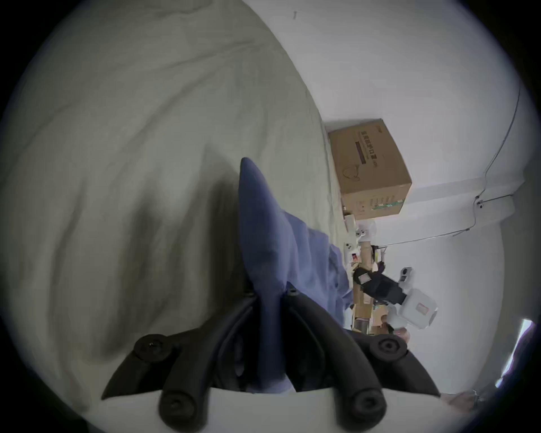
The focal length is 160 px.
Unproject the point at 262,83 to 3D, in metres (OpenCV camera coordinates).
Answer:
(-0.013, -0.211, 0.195)

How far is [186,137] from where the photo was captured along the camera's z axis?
0.083 m

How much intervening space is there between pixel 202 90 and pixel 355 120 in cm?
132.5

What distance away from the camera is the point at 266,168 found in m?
0.166

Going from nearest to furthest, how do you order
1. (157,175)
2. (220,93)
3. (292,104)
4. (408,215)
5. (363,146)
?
(157,175), (220,93), (292,104), (363,146), (408,215)

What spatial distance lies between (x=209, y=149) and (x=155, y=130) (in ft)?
0.135

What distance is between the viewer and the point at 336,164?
1025 millimetres

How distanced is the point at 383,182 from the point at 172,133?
106.7 cm

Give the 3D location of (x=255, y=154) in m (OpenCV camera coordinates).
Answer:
(-0.015, -0.063, 0.152)

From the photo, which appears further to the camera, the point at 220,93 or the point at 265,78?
the point at 265,78

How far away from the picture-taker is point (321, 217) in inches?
14.10

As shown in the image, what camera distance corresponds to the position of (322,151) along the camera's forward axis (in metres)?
0.570

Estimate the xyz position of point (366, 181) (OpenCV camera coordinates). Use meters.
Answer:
(0.600, -0.223, 0.875)

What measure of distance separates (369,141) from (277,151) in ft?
3.660

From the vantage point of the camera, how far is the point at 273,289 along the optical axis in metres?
0.088

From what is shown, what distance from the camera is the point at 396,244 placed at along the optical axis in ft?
8.222

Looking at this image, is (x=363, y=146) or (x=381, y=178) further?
(x=363, y=146)

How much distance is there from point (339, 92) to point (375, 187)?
2.232 ft

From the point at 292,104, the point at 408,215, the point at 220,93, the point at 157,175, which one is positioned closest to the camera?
the point at 157,175

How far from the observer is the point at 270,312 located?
8.2 cm

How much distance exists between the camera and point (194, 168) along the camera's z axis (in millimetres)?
88

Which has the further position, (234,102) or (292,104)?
(292,104)

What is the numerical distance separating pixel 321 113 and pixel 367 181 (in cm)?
60.6
